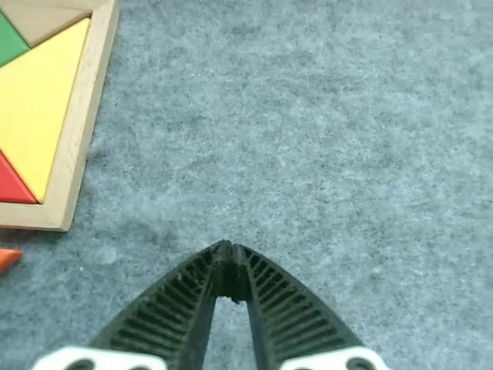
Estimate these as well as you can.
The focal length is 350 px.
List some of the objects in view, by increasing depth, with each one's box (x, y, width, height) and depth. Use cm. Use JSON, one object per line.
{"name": "red triangle block", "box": [0, 249, 23, 23], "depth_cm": 14.0}
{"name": "red triangle block", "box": [0, 151, 37, 53], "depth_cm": 14.6}
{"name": "yellow triangle block", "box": [0, 18, 89, 186], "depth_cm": 16.0}
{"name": "green triangle block", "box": [0, 11, 30, 56], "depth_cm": 16.5}
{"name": "wooden puzzle tray", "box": [0, 0, 119, 231], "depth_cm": 16.6}

